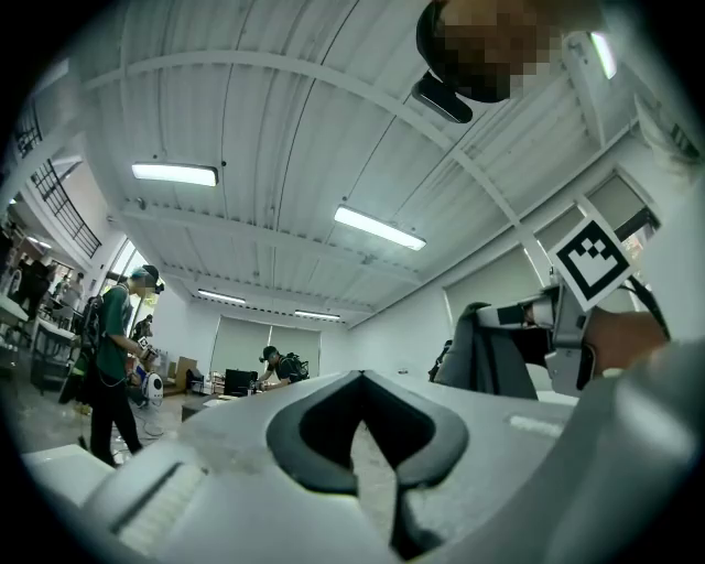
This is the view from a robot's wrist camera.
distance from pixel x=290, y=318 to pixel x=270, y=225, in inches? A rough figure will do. Approximately 130 in
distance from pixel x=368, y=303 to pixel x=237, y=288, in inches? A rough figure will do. Approximately 125 in
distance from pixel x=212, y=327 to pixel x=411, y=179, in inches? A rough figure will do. Approximately 223 in
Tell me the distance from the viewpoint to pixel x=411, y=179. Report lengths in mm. Approximately 1517 mm
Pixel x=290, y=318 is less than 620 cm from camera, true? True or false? True
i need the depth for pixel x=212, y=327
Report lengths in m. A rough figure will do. Approximately 3.76 m
